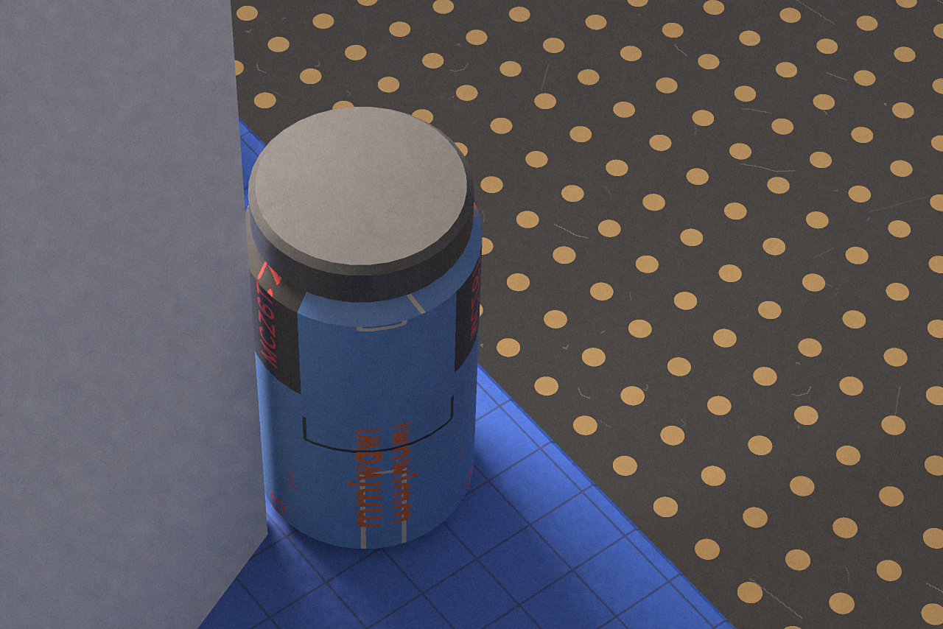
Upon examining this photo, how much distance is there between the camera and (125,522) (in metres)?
0.68

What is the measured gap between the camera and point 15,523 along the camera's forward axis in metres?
0.62

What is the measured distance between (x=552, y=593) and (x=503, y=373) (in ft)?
3.56

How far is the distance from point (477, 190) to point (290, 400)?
4.088 ft

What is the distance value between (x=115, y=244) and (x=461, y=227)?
0.378 feet

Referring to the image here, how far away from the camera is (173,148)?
0.62 m

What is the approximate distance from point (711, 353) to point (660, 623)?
111.4 cm

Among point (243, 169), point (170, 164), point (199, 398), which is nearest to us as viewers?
point (170, 164)

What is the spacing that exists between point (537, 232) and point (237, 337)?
1.25 m

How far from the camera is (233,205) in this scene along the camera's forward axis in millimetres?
662

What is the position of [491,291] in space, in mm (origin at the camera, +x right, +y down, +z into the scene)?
(15, -17, 1907)

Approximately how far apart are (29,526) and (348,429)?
4.88 inches

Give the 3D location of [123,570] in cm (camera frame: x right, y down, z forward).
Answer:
(-9.3, 6.8, 69.5)

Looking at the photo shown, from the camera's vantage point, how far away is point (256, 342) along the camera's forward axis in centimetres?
72.8

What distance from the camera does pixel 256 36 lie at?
2066mm

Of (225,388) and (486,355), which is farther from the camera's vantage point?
(486,355)

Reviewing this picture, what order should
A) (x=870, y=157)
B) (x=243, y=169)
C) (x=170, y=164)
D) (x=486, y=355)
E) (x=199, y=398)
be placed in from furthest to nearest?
(x=870, y=157), (x=486, y=355), (x=243, y=169), (x=199, y=398), (x=170, y=164)

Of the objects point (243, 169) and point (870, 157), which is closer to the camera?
point (243, 169)

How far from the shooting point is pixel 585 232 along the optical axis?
194.5cm

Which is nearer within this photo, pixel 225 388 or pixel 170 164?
pixel 170 164

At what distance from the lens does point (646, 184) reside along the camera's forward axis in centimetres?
197.6

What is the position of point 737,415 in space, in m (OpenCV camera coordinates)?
(0.188, 0.071, 1.840)

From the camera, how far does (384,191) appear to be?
697 mm
